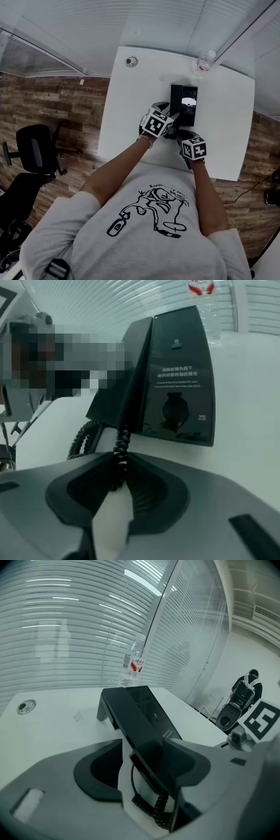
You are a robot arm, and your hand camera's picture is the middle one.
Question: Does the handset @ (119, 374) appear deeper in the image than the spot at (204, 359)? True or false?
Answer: true

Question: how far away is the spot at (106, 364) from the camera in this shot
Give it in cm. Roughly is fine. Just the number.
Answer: 10

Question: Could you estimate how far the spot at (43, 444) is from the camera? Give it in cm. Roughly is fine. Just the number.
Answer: 21

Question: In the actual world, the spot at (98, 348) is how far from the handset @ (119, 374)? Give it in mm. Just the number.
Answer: 42

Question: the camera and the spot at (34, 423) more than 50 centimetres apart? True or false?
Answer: false

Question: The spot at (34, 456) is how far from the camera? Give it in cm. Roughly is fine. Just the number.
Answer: 20

